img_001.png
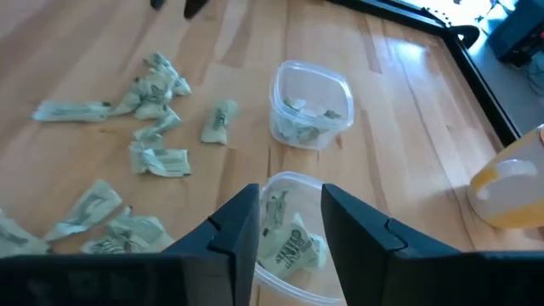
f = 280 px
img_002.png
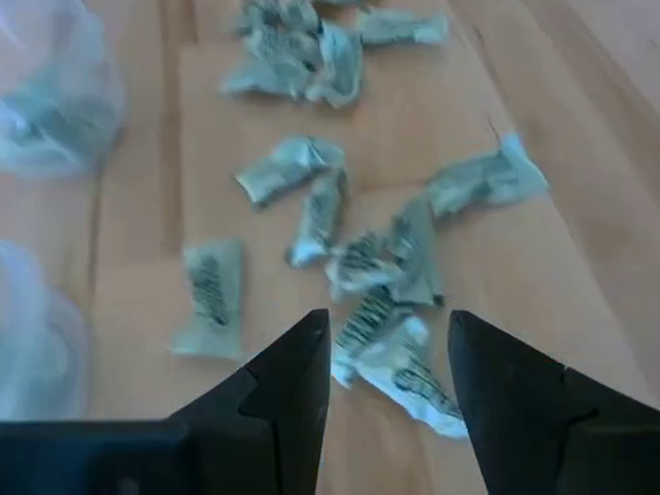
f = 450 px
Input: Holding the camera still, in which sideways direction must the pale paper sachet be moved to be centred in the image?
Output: Right
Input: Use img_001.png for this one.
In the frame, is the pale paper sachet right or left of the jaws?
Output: Left
